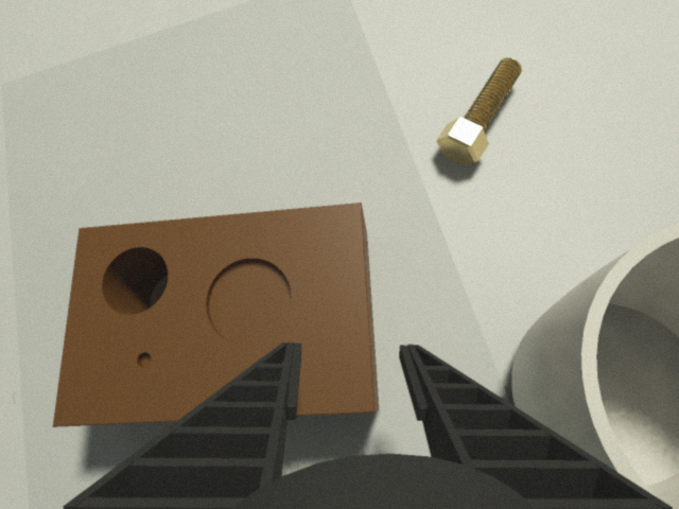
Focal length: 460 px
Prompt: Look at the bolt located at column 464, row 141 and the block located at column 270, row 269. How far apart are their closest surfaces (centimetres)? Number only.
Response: 5.3

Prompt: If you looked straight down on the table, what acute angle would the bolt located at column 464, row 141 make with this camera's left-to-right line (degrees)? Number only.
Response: 57

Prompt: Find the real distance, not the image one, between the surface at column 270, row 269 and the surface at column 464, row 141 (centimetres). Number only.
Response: 10.1

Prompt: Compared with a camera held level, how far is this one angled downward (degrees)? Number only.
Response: 72

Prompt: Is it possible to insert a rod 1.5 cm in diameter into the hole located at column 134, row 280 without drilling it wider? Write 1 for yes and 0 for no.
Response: 1

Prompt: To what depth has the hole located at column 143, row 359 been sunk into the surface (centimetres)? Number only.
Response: 0.3

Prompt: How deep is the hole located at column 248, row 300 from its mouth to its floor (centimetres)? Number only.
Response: 0.3

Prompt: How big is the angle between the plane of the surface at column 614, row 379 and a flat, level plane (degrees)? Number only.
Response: 0

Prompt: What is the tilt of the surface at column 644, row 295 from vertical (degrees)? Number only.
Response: 4

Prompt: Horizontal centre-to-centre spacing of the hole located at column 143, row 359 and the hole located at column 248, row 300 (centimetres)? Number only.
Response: 4.4

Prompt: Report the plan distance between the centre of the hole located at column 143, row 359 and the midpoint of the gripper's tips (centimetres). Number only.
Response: 7.8

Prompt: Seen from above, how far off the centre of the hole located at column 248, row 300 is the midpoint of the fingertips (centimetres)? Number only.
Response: 4.5

